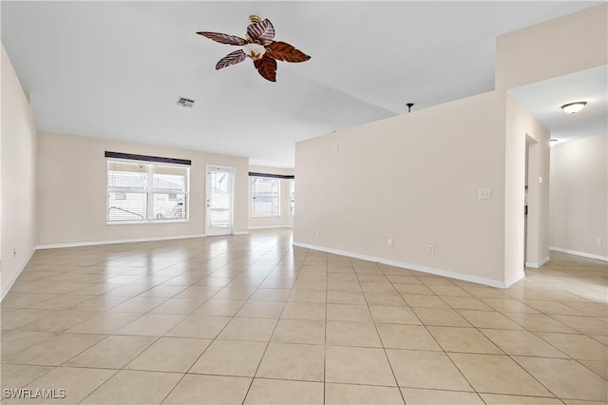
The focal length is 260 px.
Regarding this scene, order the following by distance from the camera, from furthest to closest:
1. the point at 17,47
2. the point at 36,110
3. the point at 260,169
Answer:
the point at 260,169
the point at 36,110
the point at 17,47

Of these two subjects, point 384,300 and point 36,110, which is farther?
point 36,110

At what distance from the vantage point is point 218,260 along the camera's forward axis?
449 cm

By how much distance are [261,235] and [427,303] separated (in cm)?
620

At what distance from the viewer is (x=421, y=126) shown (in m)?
3.83

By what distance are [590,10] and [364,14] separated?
6.95ft

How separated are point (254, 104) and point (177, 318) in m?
3.40

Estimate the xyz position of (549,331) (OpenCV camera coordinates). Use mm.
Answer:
(1930, 1012, 2051)

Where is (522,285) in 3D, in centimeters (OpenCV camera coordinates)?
(268, 102, 319)

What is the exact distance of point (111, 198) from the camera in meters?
6.39

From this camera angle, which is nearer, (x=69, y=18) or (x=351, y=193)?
(x=69, y=18)

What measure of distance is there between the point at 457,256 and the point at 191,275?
358cm

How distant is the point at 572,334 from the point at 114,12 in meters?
4.69

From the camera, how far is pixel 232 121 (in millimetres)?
5137

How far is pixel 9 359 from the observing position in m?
1.60

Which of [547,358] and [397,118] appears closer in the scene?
[547,358]

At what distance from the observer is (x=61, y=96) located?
156 inches

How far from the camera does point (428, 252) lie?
12.3 ft

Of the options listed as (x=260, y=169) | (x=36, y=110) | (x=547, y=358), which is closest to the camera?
(x=547, y=358)

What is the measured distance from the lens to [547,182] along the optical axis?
4473mm

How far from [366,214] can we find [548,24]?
315 cm

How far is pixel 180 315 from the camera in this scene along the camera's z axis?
2.28 m

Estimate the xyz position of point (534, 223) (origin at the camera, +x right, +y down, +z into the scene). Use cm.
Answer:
(366, 34, 414)
